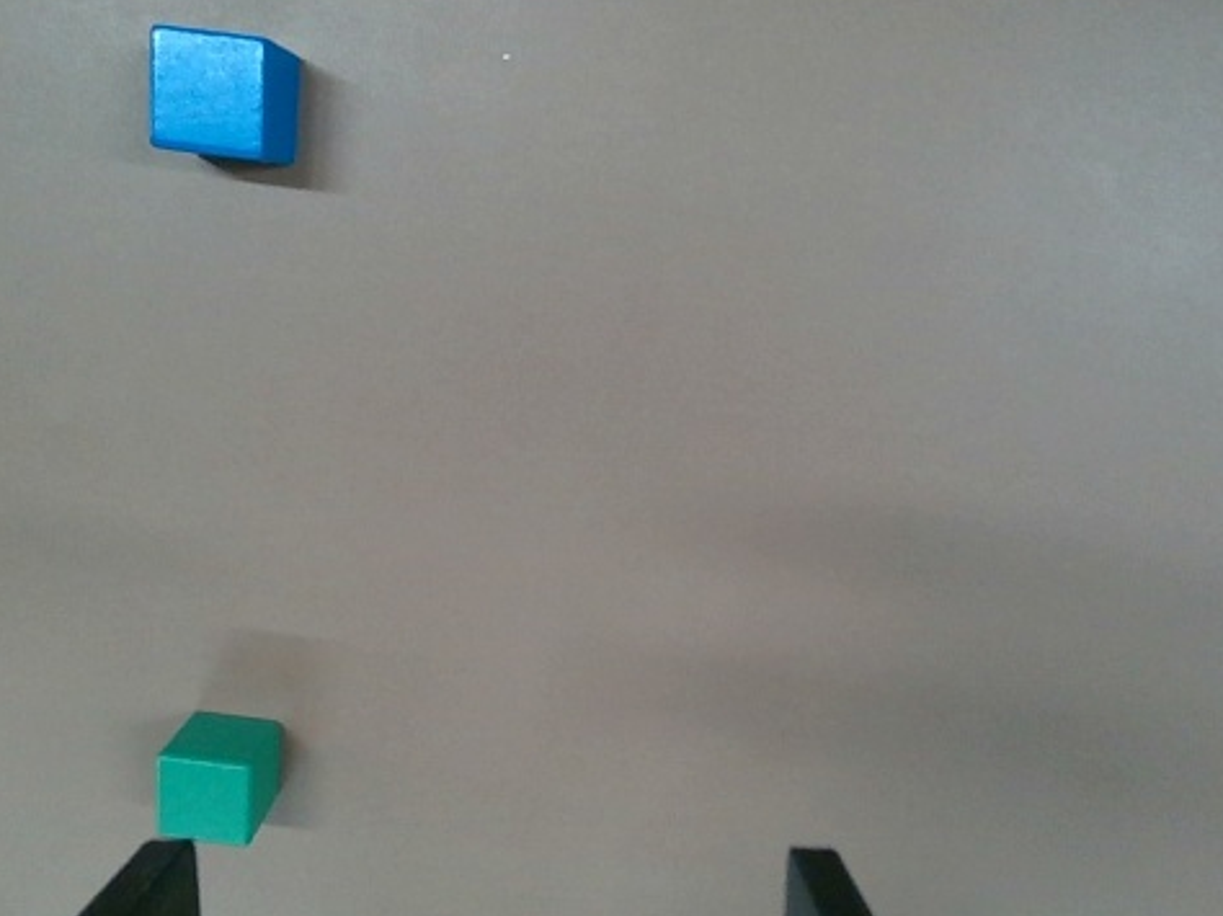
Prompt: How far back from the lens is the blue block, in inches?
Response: 16.5

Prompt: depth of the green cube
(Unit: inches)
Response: 20.0

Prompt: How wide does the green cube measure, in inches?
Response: 2.6

